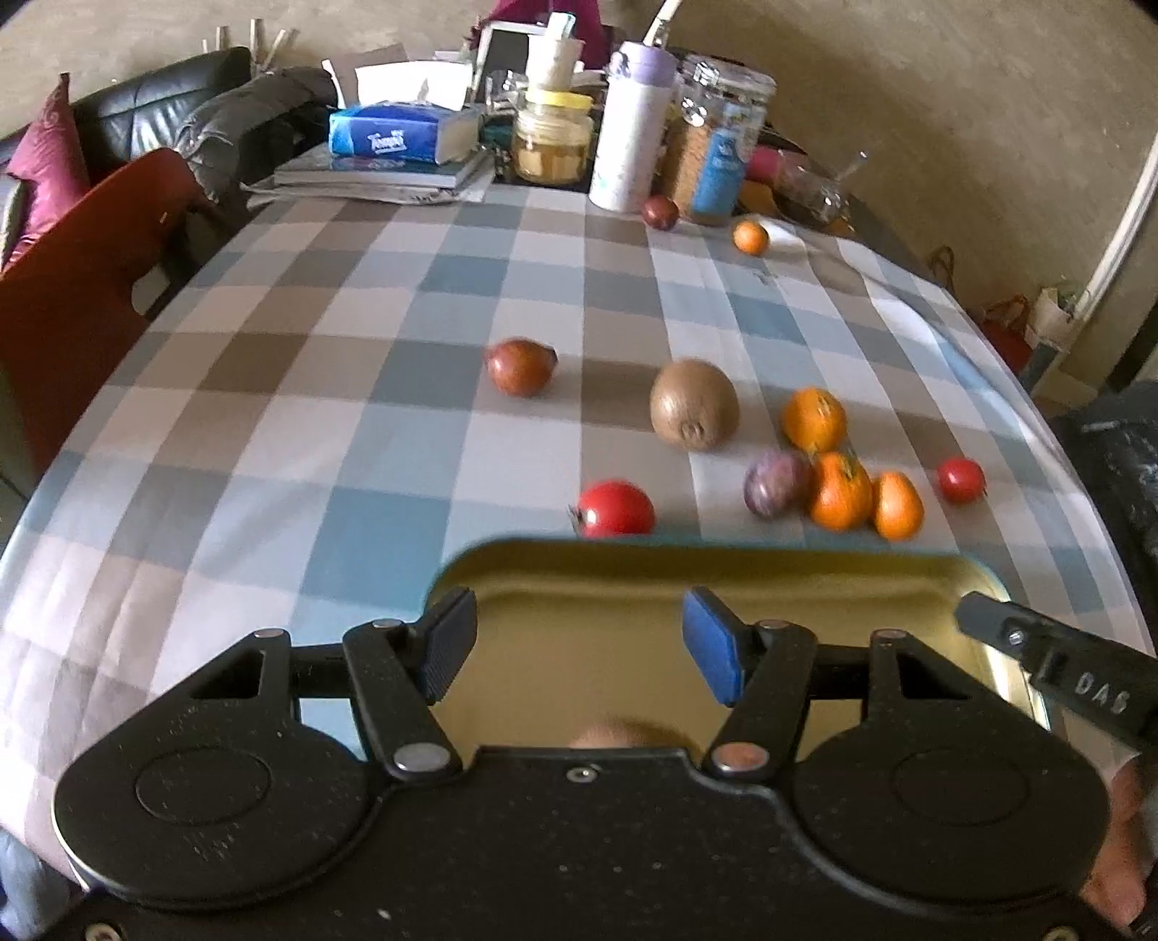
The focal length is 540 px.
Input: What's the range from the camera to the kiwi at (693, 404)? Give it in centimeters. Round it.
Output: approx. 28 cm
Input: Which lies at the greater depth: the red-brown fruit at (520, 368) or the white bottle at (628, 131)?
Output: the white bottle
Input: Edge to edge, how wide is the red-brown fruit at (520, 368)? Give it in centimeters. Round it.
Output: approx. 4 cm
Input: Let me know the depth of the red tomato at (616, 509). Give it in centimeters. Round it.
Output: approx. 24 cm
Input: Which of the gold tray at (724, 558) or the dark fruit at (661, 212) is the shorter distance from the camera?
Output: the gold tray
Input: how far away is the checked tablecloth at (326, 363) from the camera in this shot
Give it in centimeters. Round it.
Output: approx. 31 cm
